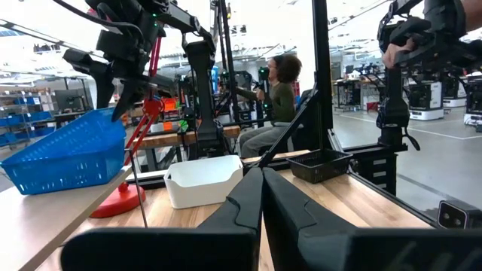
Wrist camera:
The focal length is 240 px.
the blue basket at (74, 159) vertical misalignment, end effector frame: 10.5cm down.
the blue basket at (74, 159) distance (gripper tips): 38.3cm.
